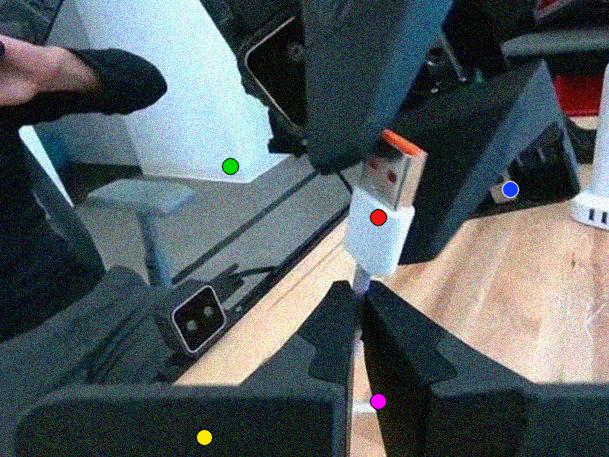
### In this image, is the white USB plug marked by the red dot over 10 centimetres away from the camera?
no

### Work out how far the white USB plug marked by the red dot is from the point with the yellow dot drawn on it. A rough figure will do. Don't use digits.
six centimetres

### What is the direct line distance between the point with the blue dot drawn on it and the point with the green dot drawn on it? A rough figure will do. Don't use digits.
two hundred eighty-one centimetres

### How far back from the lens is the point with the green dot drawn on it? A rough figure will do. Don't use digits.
two hundred eighty-nine centimetres

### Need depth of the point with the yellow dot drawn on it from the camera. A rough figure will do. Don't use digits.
four centimetres

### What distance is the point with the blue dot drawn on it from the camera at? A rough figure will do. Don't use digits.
seventeen centimetres

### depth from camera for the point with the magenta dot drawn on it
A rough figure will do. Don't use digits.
nine centimetres

